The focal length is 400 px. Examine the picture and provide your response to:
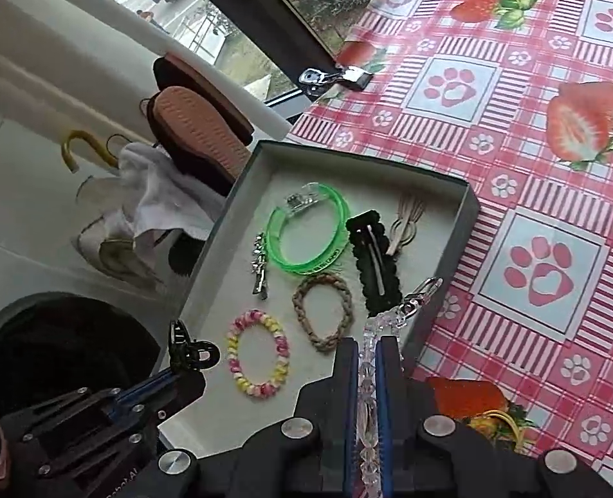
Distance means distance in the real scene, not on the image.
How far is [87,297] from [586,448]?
0.817m

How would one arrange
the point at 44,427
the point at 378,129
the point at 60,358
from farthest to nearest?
the point at 60,358 → the point at 378,129 → the point at 44,427

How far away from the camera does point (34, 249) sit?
69.5 cm

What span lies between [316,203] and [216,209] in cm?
35.4

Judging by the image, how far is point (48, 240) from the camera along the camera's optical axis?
719mm

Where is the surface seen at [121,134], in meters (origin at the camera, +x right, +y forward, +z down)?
(-0.420, 0.793, -0.252)

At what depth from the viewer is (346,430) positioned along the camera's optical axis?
0.260ft

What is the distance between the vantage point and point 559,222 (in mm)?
223

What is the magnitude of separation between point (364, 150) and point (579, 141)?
0.597 ft

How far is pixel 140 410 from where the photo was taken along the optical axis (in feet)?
0.587

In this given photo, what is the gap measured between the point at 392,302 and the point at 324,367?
0.238 ft

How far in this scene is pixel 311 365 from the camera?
0.294 metres

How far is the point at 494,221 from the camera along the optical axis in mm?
252

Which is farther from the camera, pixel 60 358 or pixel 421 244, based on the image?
pixel 60 358

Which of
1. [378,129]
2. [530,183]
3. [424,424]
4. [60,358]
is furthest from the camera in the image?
[60,358]

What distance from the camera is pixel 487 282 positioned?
9.53 inches

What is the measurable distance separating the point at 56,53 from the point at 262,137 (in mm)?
474

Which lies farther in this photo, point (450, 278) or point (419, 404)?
point (450, 278)

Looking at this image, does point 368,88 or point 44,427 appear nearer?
point 44,427

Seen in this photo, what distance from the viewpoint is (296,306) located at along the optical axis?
0.310 meters

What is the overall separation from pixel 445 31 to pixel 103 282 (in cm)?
81.7

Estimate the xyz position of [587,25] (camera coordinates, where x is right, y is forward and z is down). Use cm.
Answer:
(24.1, 24.4, -20.4)

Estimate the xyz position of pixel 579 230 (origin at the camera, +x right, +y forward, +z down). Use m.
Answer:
(0.177, 0.213, -0.013)
